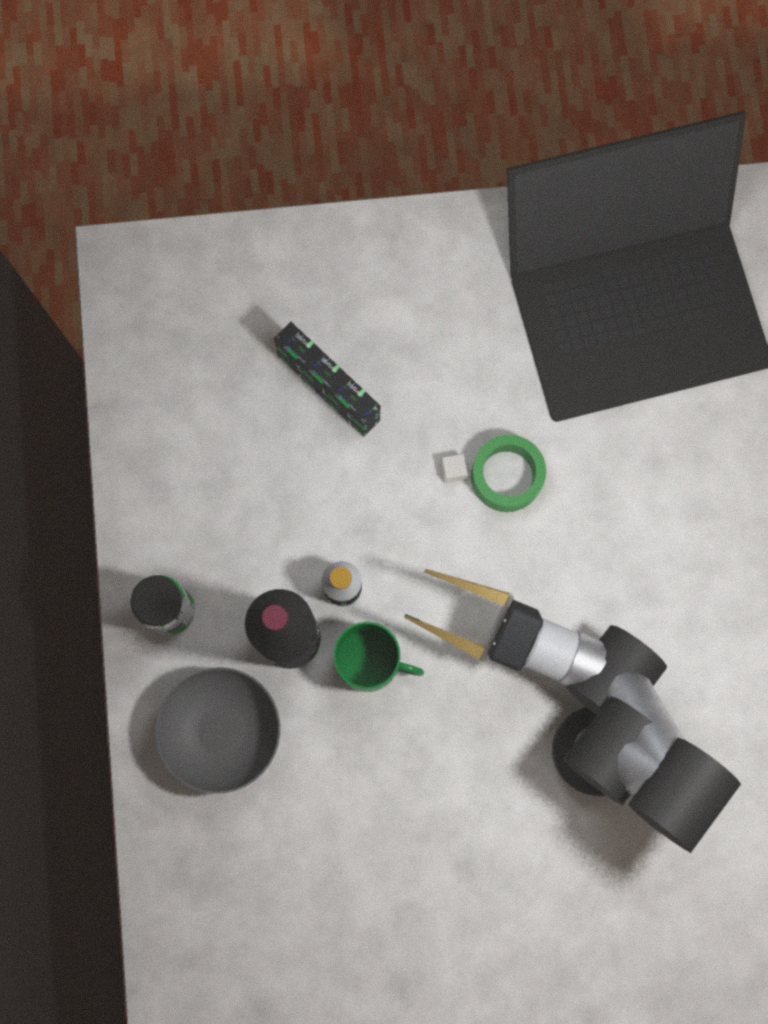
the jar at <162, 605> z distance from camera: 1.83m
extra camera distance the spot at <747, 157> compared to the spot at <654, 815>: 1.21m
the spot at <604, 327>/the bottle at <283, 628> farther from lens: the spot at <604, 327>
the cube at <454, 468> depth estimate: 1.96m
the spot at <26, 511> distance from viewpoint: 2.15m
